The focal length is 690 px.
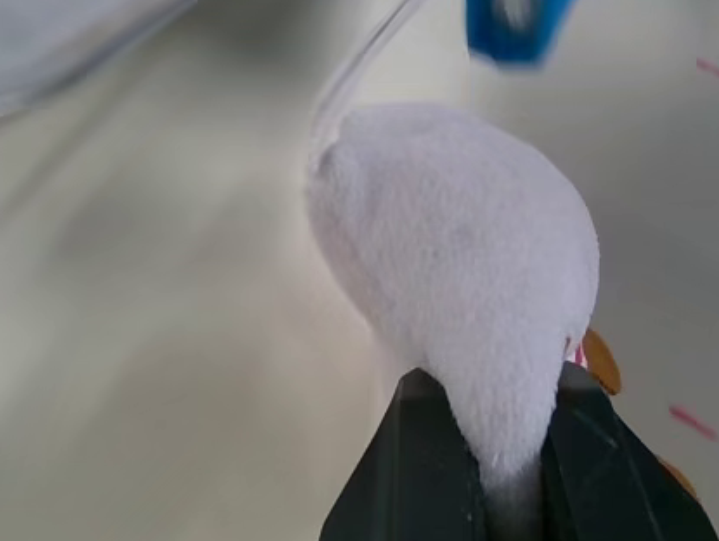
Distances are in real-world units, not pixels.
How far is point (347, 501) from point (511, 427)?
1.8 centimetres

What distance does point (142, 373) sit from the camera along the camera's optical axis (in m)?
0.150

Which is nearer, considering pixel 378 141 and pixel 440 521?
pixel 440 521

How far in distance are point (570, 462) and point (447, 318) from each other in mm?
20

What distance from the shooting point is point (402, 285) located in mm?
82

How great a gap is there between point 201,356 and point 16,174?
6.2cm

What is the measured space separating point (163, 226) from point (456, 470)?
0.126 metres

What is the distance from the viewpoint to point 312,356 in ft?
0.538

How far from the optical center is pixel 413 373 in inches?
2.99

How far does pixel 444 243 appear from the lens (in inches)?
3.12

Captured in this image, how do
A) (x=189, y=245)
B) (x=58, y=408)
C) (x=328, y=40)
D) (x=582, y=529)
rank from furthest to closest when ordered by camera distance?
(x=328, y=40)
(x=189, y=245)
(x=58, y=408)
(x=582, y=529)

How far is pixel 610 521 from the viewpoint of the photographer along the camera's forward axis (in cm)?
5.9

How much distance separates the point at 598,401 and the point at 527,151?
0.039 meters

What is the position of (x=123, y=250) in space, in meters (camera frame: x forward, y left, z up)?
(0.165, 0.055, 0.004)

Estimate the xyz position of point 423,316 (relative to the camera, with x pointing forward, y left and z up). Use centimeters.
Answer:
(7.7, -0.7, -0.5)

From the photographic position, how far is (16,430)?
0.447ft

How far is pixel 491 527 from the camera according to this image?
65 mm

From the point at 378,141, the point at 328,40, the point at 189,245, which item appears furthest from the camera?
the point at 328,40

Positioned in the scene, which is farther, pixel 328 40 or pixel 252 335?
pixel 328 40

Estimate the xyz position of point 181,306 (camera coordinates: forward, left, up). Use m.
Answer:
(0.162, 0.041, -0.008)

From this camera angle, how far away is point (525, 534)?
2.57 inches

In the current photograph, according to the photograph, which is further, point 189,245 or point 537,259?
point 189,245

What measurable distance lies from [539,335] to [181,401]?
0.098 meters
